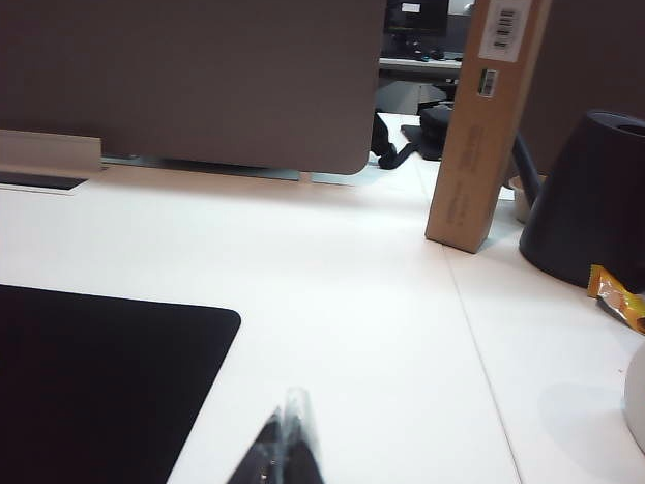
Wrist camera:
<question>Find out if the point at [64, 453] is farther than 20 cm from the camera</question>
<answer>Yes.</answer>
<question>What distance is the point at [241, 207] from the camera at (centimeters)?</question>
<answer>Roughly 65.4 cm.</answer>
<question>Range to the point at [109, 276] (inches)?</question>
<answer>Roughly 18.4 in.</answer>
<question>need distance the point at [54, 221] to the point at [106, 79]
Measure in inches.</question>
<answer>Roughly 10.1 in.</answer>
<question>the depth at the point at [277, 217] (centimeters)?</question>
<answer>Roughly 63.2 cm.</answer>
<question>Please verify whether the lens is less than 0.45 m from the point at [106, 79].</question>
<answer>No.</answer>
